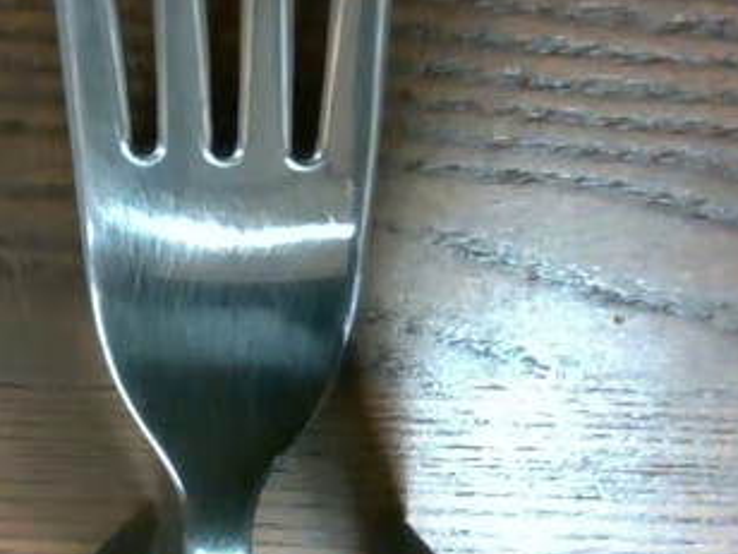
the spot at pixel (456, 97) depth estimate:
2.8 in
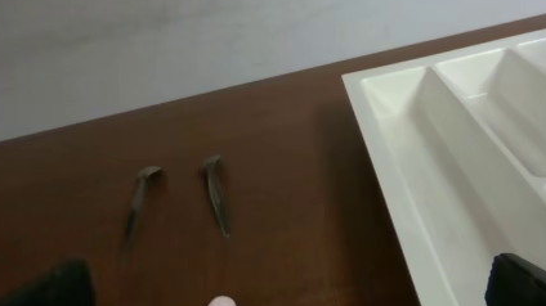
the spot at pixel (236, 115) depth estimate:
21.5 in
